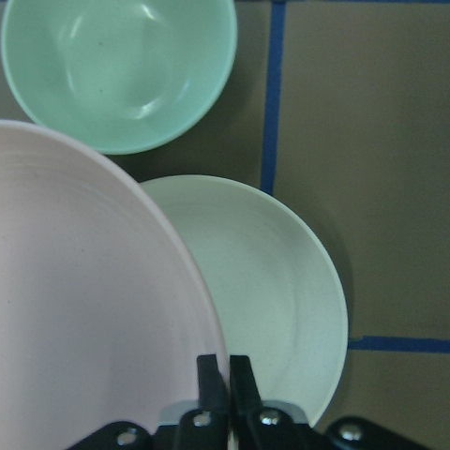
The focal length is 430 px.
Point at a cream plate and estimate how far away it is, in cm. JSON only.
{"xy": [268, 271], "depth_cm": 29.3}
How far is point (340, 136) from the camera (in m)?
0.296
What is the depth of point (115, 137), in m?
0.277
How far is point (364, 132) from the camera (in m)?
0.295
